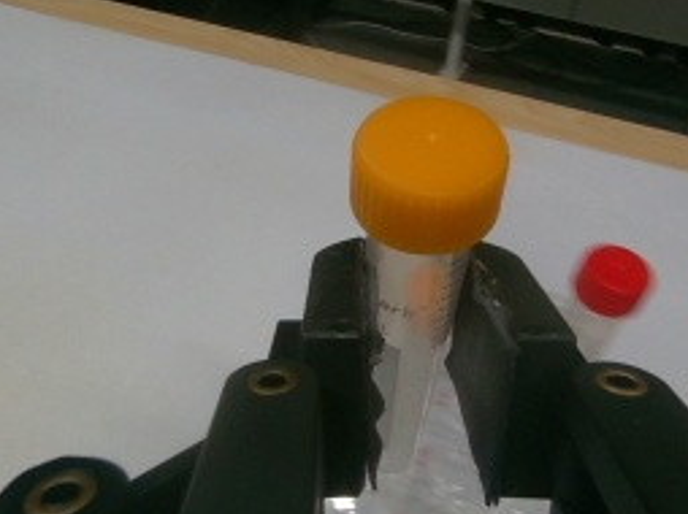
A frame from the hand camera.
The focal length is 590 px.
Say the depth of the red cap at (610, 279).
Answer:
168 mm, roughly.
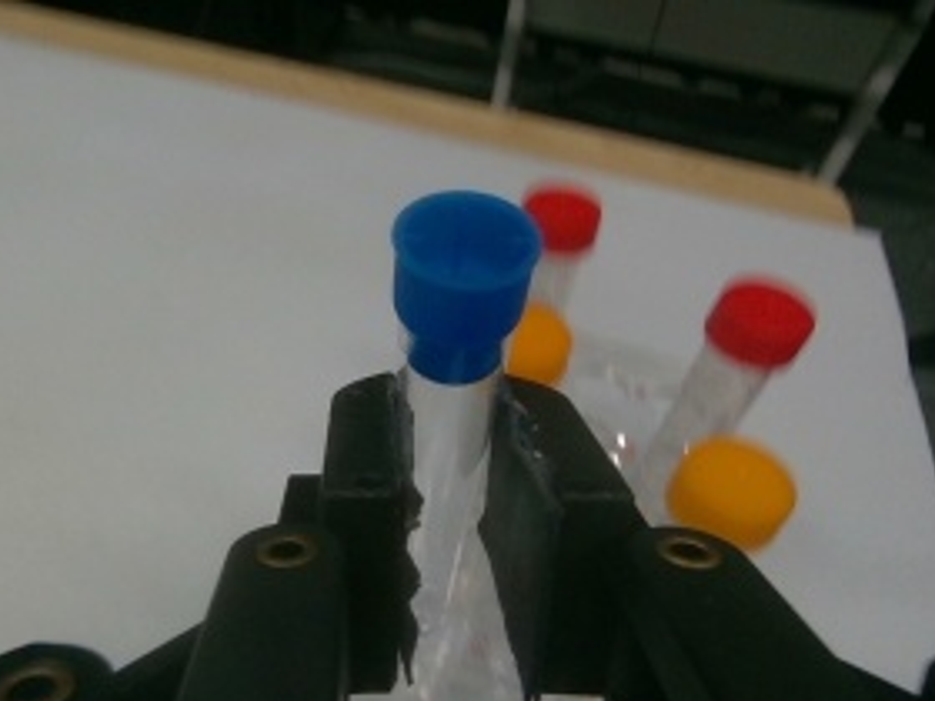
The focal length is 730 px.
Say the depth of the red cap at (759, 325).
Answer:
157 mm, roughly.
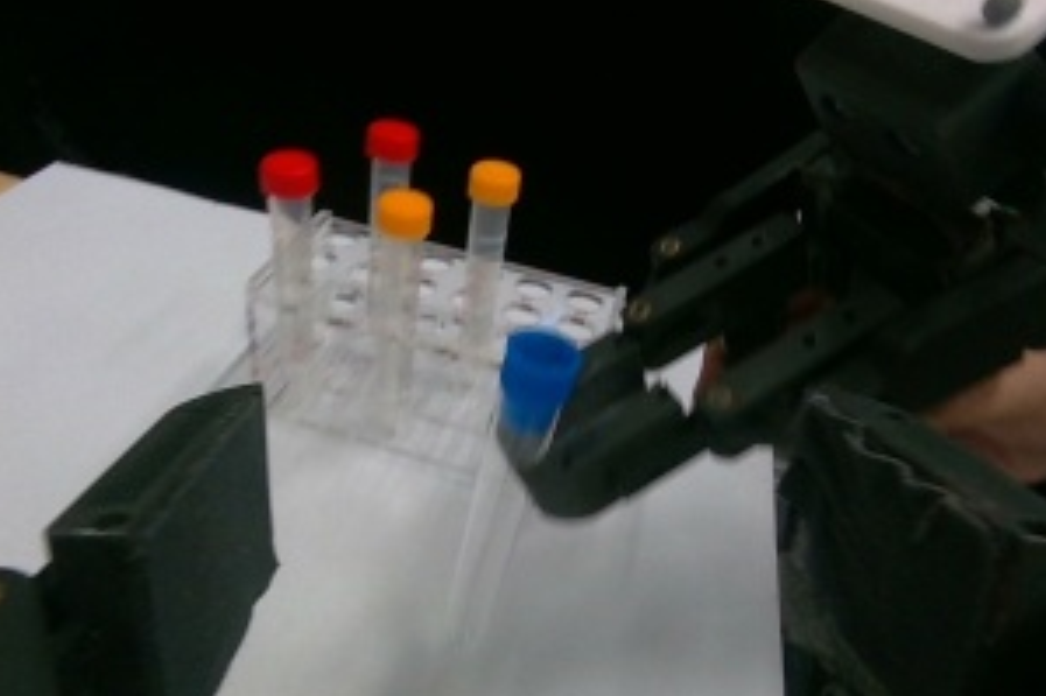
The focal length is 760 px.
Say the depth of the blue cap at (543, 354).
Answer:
167 mm, roughly.
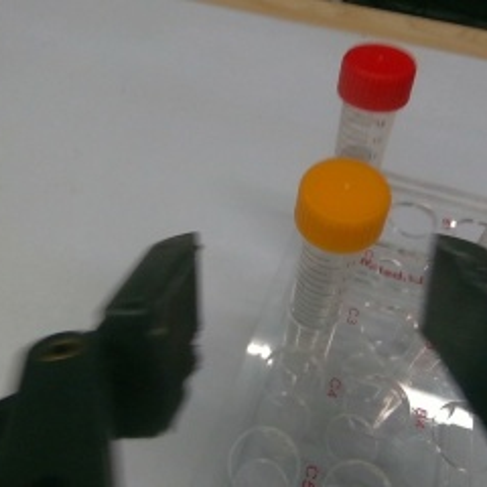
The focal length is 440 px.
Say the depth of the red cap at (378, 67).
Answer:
117 mm, roughly.
